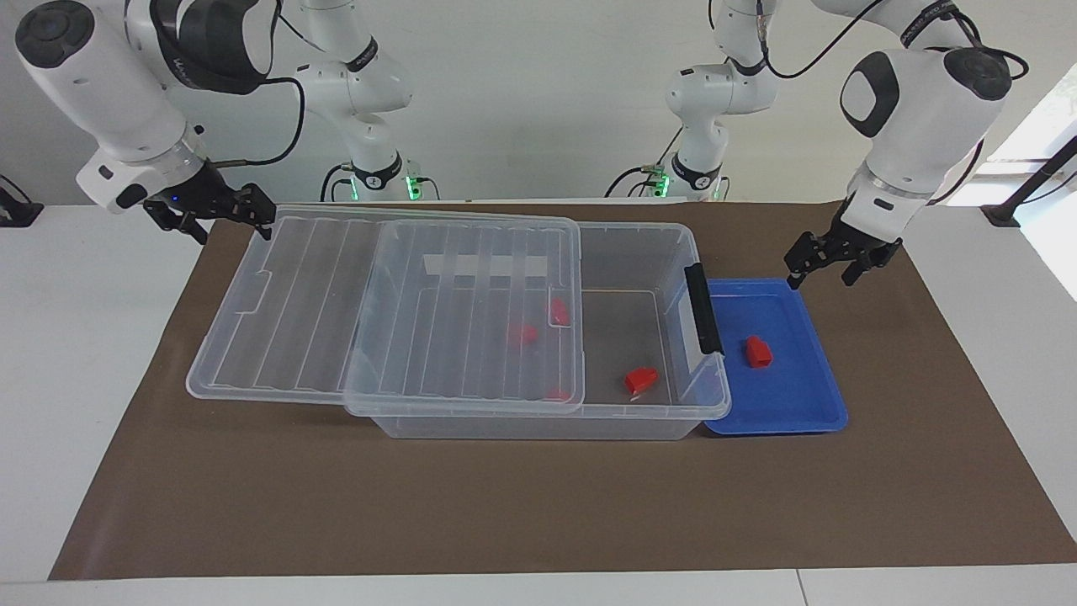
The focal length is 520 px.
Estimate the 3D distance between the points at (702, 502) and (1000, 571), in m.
0.458
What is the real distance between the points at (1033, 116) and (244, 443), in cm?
264.3
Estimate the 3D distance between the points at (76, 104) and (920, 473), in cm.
125.5
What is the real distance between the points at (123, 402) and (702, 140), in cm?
129.3
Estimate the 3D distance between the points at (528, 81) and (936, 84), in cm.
131.4
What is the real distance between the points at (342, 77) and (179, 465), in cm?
79.6
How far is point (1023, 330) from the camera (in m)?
1.073
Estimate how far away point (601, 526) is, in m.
0.825
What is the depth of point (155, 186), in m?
0.582
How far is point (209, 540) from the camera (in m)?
0.802
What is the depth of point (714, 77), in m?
1.108
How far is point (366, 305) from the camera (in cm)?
85.1
